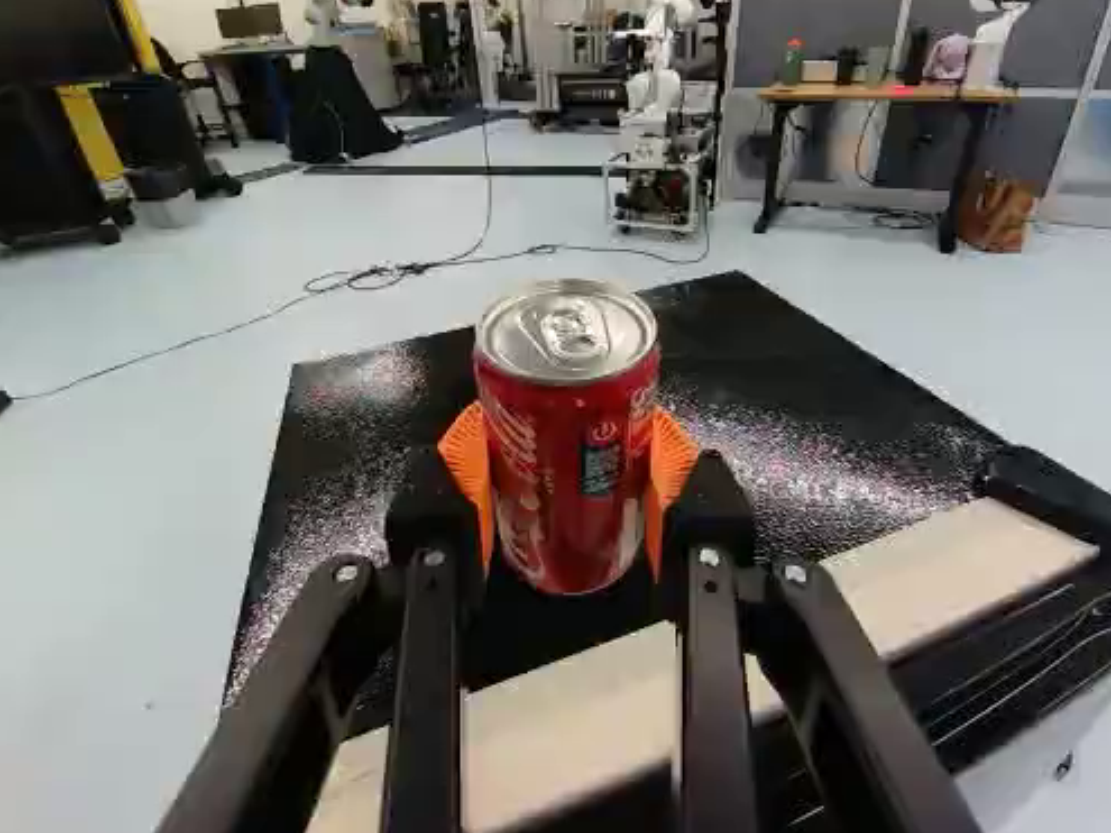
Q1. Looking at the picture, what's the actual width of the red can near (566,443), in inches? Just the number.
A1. 2.0

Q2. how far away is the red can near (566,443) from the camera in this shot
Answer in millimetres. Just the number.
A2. 163

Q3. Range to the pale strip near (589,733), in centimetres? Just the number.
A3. 22.8

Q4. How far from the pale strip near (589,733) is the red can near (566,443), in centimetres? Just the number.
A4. 15.0

